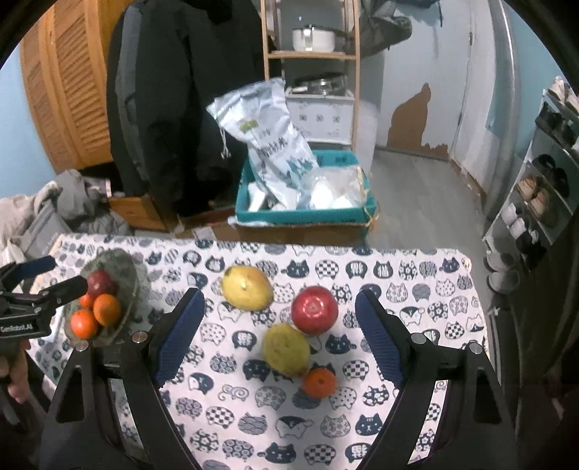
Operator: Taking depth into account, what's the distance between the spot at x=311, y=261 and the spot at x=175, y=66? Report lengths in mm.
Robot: 582 millimeters
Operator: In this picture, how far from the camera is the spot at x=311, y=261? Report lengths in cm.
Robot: 39.0 centimeters
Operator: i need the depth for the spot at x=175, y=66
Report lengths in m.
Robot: 0.410 meters
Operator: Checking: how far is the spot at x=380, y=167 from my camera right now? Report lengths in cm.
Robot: 130.4 centimeters
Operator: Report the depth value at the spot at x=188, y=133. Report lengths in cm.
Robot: 56.4 centimeters
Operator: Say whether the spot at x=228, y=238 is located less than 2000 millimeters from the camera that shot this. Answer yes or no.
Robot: yes
